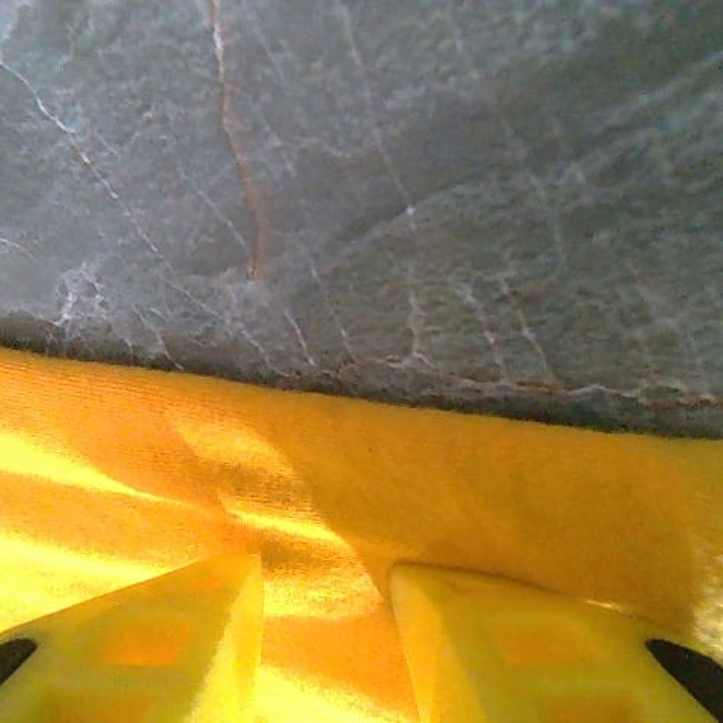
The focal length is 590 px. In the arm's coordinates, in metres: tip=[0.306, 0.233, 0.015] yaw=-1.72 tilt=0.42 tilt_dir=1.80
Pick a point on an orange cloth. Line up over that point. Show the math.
Orange cloth: at (26, 485)
Where the gripper would land: (341, 578)
Offset right in the image: about -0.058 m
Offset up in the image: about 0.003 m
Image right, in the arm's axes = (cos(yaw), sin(yaw)) = (cos(-1.72), sin(-1.72)) = (-0.149, -0.989)
Image up, in the arm's axes = (-sin(yaw), cos(yaw)) = (0.989, -0.149)
Move = offset right * image right + offset up * image up = -0.058 * (-0.149, -0.989) + 0.003 * (0.989, -0.149) = (0.012, 0.057) m
New position = tip + move = (0.306, 0.233) + (0.012, 0.057) = (0.318, 0.290) m
Distance to move = sqrt(0.012^2 + 0.057^2) = 0.058 m
Lined up before moving (within 0.02 m)? 0.058 >= 0.02, so no
